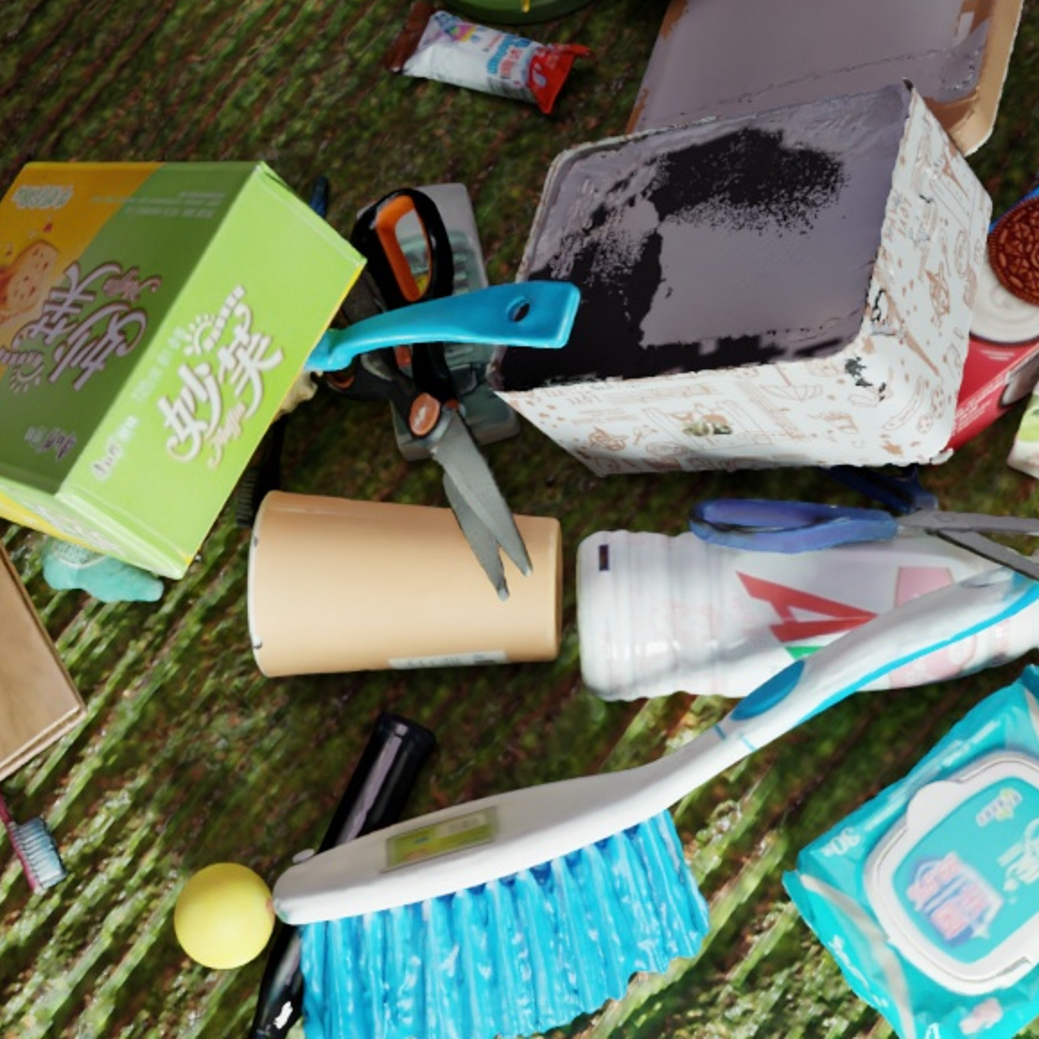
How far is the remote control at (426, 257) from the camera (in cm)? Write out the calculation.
Edge pixels: (424, 186), (480, 443)
Actual size parallel to the image plane ≈ 12.3 cm
Size in pixels = √((480 − 424)² + (443 − 186)²) = 263 px
Focal length ≈ 1650 px
Depth = focal length × actual size / size in pixels = 1650 × 12.3 / 263 = 77.2 cm
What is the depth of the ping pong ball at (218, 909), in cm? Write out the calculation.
Edge pixels: (225, 861), (225, 970)
Actual size parallel to the image plane ≈ 4.3 cm
Size in pixels = 970 − 861 = 109 px
Depth = focal length × actual size / size in pixels = 1650 × 4.3 / 109 = 65.1 cm
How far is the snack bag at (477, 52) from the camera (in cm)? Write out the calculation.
Edge pixels: (398, 37), (566, 83)
Actual size parallel to the image plane ≈ 8.7 cm
Size in pixels = √((566 − 398)² + (83 − 37)²) = 174 px
Depth = focal length × actual size / size in pixels = 1650 × 8.7 / 174 = 82.5 cm
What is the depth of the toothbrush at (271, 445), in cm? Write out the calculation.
Edge pixels: (327, 175), (247, 528)
Actual size parallel to the image plane ≈ 17.2 cm
Size in pixels = √((327 − 247)² + (528 − 175)²) = 362 px
Depth = focal length × actual size / size in pixels = 1650 × 17.2 / 362 = 78.4 cm
